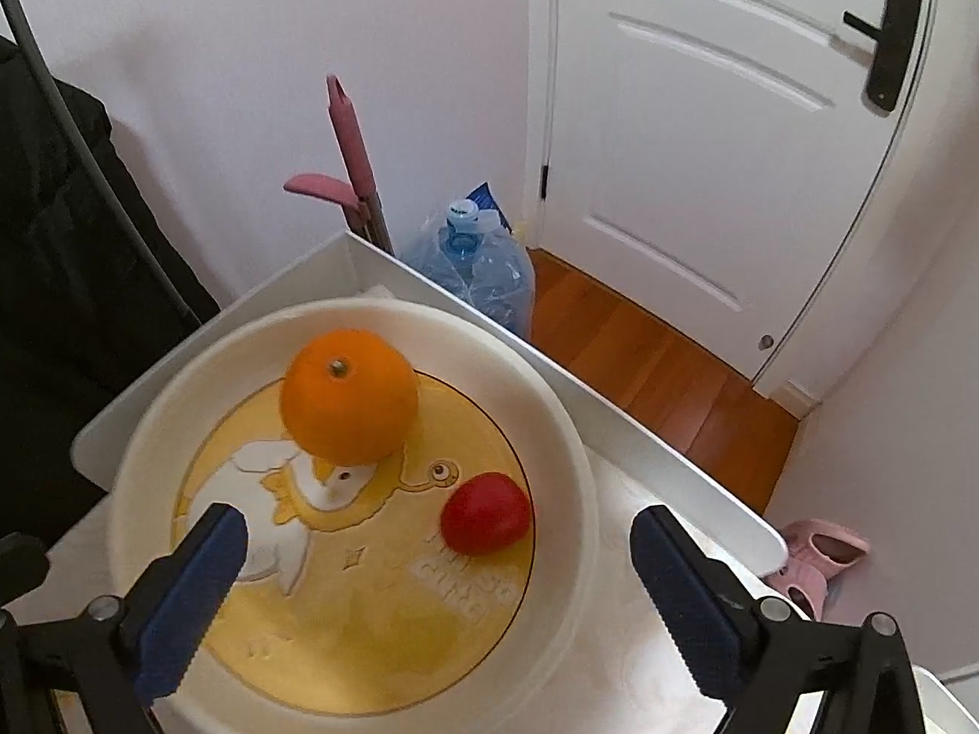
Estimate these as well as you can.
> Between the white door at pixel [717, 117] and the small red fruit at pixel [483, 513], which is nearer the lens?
the small red fruit
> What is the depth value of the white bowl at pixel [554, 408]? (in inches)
around 6.9 inches
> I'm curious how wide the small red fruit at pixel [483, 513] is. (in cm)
around 3.5 centimeters
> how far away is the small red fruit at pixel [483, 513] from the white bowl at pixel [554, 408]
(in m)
around 0.049 meters
